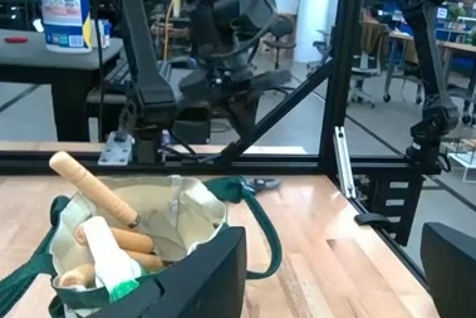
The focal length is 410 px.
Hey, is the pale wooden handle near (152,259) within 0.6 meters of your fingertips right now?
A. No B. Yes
B

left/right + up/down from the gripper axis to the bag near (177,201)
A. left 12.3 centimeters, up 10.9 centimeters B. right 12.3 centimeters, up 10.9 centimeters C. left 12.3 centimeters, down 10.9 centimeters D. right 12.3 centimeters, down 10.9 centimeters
C

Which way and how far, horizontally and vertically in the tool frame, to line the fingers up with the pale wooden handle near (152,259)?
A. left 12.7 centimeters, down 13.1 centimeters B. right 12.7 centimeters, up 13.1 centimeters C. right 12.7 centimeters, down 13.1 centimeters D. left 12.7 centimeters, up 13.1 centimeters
A

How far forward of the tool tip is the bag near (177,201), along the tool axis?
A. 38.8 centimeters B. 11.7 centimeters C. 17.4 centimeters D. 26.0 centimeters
D

